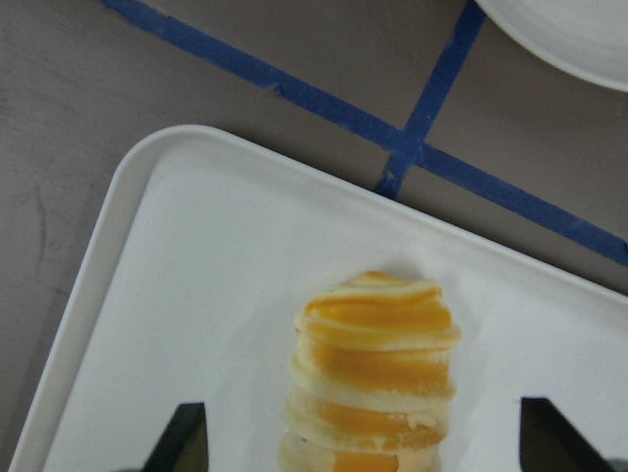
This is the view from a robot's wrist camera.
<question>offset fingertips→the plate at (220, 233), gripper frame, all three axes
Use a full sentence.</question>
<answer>Reaching the plate at (220, 233) means the fingers travel 5.5 cm left, 4.7 cm up and 6.6 cm forward.</answer>
